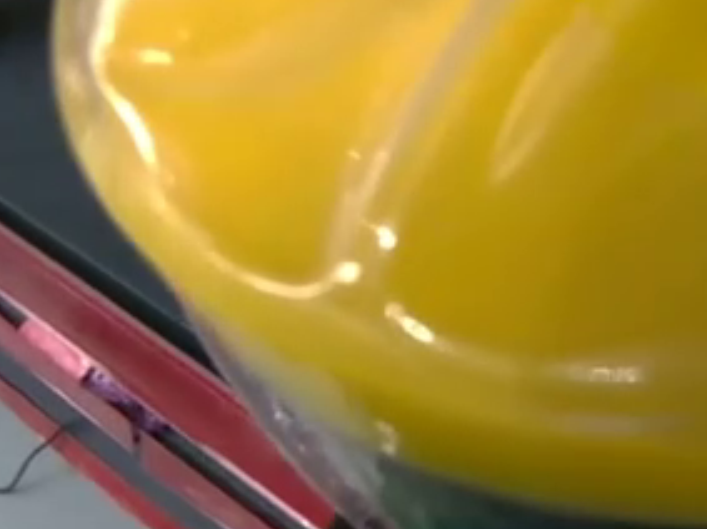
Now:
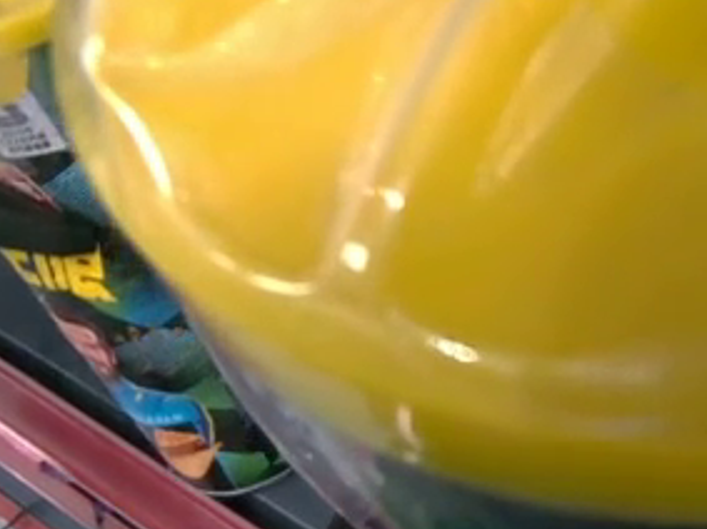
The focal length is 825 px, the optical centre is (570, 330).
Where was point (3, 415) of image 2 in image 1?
[56, 323]
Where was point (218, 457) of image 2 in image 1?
hidden
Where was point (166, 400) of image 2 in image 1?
hidden
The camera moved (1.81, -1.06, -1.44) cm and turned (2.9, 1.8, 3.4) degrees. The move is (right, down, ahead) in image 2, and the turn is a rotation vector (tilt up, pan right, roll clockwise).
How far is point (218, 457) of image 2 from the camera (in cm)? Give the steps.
Match in image 1: hidden, so can't triangulate
Depth by eye: about 30.3 cm
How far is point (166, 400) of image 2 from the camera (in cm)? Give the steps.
Match in image 1: hidden, so can't triangulate
Depth by eye: about 27.5 cm
